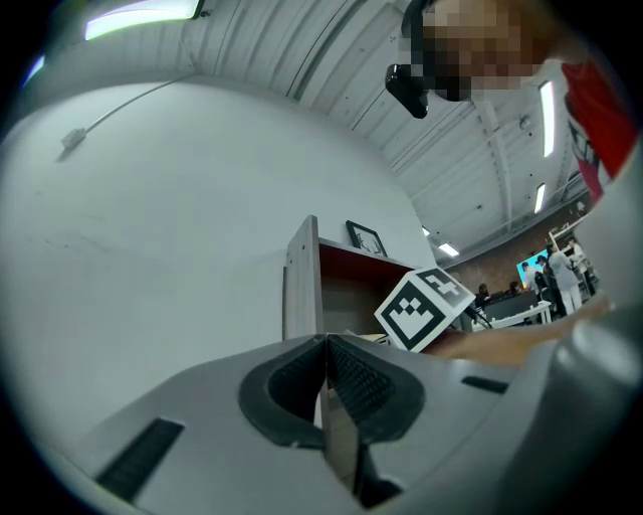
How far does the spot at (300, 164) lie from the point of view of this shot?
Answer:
54.5 cm.
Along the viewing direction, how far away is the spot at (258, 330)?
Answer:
25.2 cm.
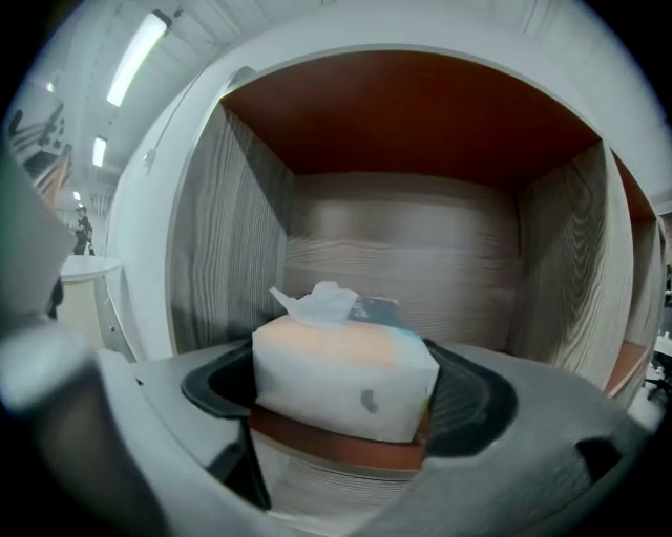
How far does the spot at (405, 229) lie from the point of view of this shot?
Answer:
16.3 cm.
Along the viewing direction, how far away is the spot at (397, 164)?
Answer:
15.5 cm.
